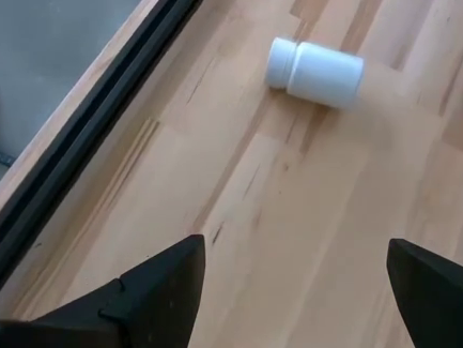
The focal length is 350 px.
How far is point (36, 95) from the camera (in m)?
1.114
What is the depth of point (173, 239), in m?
0.242
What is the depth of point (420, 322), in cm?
9.1
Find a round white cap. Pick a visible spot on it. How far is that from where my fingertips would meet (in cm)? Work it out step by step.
Where the fingertips would meet: pixel (303, 257), depth ≈ 11.0 cm
Round white cap: pixel (283, 48), depth ≈ 25.2 cm
Forward = object depth − fingertip depth = 25.2 − 11.0 = 14.2 cm
Right of the fingertips ≈ -0.1 cm
Down from the fingertips ≈ -12.7 cm
Distance = √(forward² + right² + down²) = √(14.2² + (-0.1)² + (-12.7)²) = 19.1 cm
